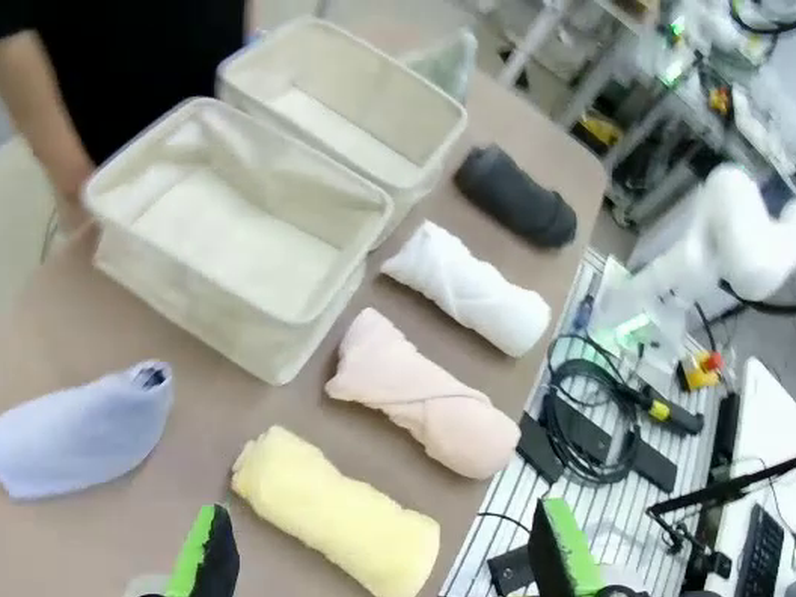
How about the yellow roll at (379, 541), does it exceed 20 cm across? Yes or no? No.
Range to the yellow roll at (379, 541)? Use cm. Roughly 50.6 cm.
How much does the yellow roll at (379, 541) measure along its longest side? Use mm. That's around 218 mm.
